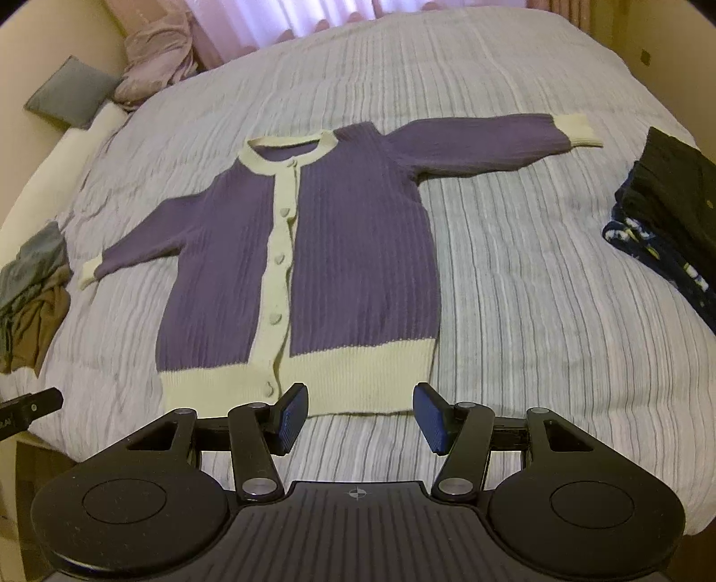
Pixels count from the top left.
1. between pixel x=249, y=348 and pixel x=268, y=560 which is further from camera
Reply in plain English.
From the camera's viewpoint, the farther of pixel x=249, y=348 and pixel x=268, y=560 is pixel x=249, y=348.
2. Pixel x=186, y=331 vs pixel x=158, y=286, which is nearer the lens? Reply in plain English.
In the comparison between pixel x=186, y=331 and pixel x=158, y=286, the closer to the camera is pixel x=186, y=331.
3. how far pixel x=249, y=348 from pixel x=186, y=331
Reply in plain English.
Pixel x=186, y=331 lies at a distance from pixel x=249, y=348 of about 102 mm.
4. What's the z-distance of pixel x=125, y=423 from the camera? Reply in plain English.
Pixel x=125, y=423 is at a depth of 418 mm.
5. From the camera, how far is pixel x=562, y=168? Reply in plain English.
The camera is separated from pixel x=562, y=168 by 425 mm.
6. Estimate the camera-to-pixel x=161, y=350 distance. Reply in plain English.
Pixel x=161, y=350 has a depth from the camera of 405 mm.
